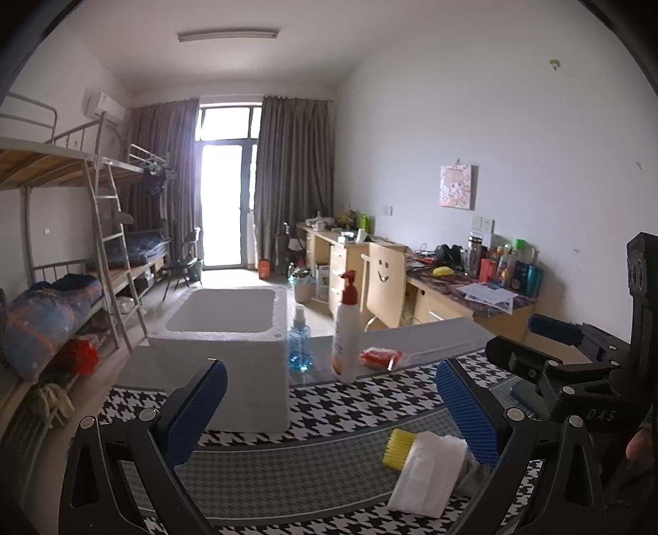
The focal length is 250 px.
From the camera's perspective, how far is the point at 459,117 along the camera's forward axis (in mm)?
1255

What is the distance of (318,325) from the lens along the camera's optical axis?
223.9 centimetres

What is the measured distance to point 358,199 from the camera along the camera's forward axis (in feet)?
9.47

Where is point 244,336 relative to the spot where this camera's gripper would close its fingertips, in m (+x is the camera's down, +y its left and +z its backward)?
(0.019, 0.093, -0.127)

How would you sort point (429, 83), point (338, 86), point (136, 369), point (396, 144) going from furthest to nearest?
1. point (338, 86)
2. point (396, 144)
3. point (429, 83)
4. point (136, 369)

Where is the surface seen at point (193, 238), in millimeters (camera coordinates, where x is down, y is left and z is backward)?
(-549, 1556, -2536)

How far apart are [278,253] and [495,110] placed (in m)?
2.89

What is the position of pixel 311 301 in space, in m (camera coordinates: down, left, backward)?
(0.164, 0.207, -2.711)

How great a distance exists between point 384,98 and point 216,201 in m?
2.72

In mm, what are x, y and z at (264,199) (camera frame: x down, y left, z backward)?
(-1259, 968, -3446)

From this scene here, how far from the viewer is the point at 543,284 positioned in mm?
926

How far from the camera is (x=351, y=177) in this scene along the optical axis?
3.04 m

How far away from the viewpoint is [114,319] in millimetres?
1490

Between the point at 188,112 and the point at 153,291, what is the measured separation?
103.27 inches

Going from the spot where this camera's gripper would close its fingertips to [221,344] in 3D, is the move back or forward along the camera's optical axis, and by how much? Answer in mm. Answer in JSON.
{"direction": "forward", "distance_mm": 117}

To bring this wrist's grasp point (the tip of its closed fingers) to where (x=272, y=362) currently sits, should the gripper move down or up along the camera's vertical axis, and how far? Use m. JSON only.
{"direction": "down", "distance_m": 0.049}

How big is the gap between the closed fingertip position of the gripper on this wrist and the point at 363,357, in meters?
0.38

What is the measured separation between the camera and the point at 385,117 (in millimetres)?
2093

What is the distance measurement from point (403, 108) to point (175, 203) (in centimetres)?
309.9

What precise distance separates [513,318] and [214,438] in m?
1.16

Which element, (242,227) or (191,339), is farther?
(242,227)

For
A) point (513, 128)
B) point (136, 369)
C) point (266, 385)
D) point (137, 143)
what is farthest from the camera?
point (137, 143)

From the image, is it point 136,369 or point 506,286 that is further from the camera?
point 506,286

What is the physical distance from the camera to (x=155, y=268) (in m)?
2.64

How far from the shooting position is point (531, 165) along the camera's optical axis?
884 mm

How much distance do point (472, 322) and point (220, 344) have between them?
0.69 m

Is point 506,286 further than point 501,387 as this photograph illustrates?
Yes
